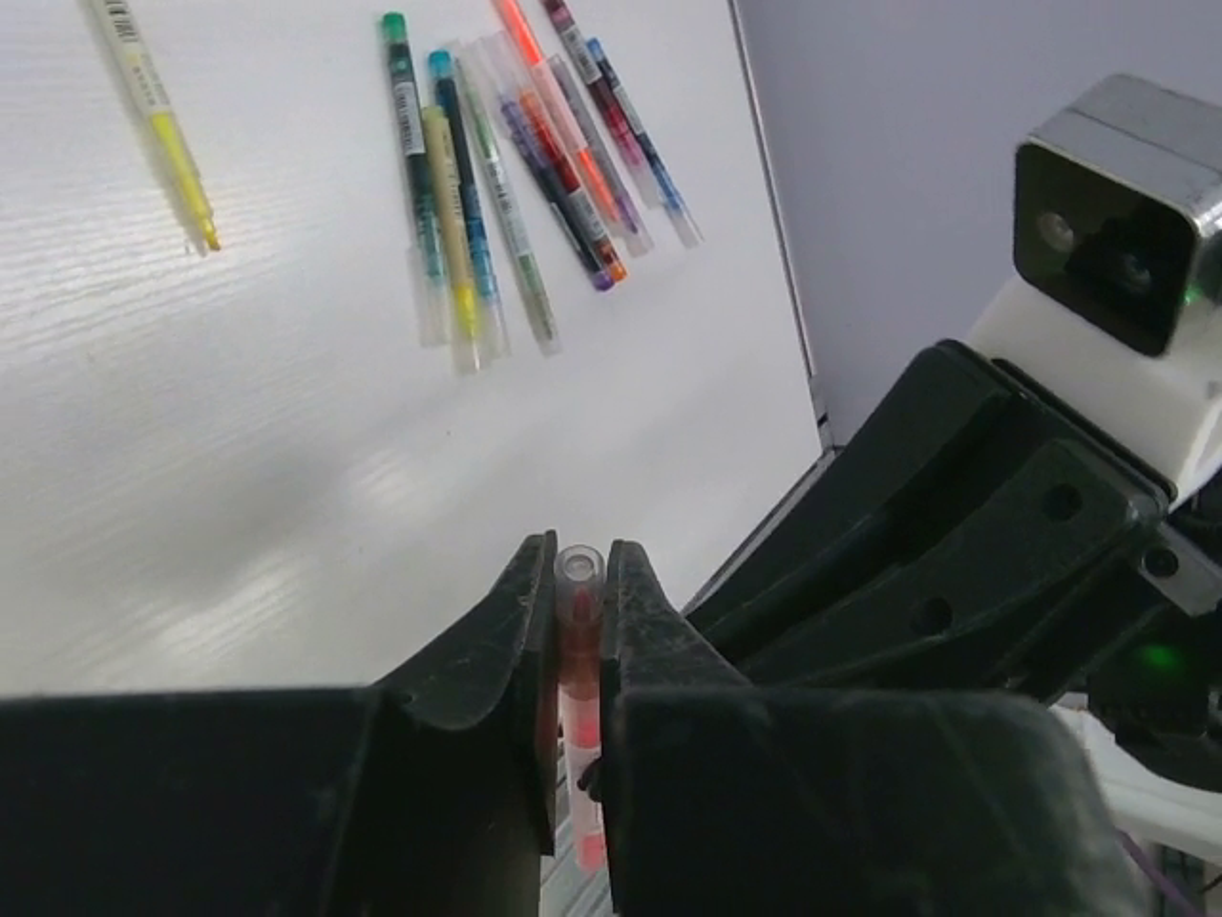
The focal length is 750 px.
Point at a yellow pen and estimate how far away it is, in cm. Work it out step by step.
Pixel: (440, 142)
Edge pixels: (434, 105), (472, 370)
Apparent size = sqrt((472 - 434)**2 + (370 - 105)**2) = 268 px
True size ~ 11.7 cm
Depth = focal length * true size / apparent size = 750 * 11.7 / 268 = 32.7 cm
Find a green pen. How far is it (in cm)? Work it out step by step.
Pixel: (472, 81)
Edge pixels: (462, 49), (553, 353)
Apparent size = sqrt((553 - 462)**2 + (353 - 49)**2) = 317 px
True size ~ 14.8 cm
Depth = focal length * true size / apparent size = 750 * 14.8 / 317 = 35.0 cm
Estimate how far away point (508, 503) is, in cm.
37.3
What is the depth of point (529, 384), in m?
0.384
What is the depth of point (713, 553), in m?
0.524
